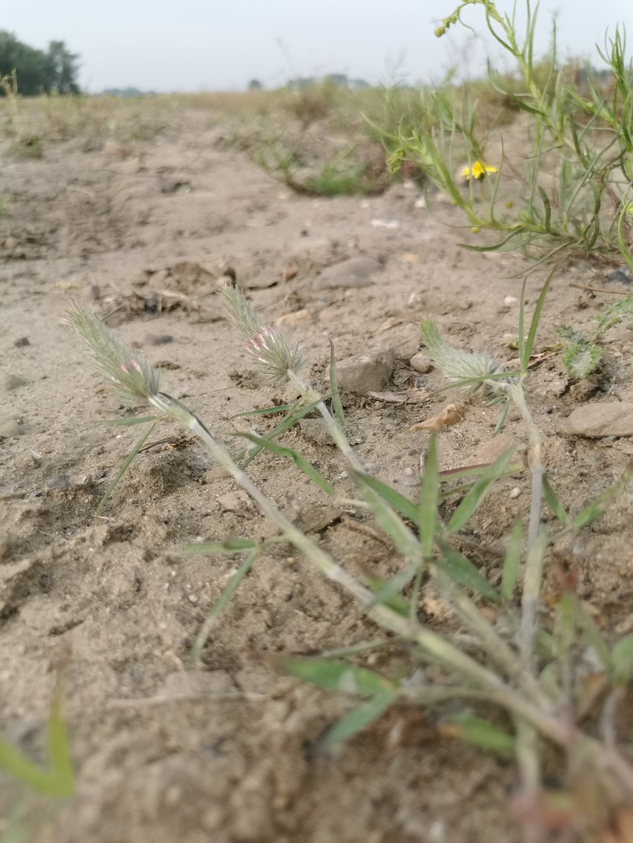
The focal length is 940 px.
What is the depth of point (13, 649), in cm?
31.8
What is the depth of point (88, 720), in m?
0.286
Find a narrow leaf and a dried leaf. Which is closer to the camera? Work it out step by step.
Narrow leaf: pixel (331, 674), depth ≈ 26.7 cm
Dried leaf: pixel (440, 420), depth ≈ 43.7 cm
Compare the depths: 26.7 < 43.7
Answer: narrow leaf
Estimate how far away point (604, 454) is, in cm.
39.8
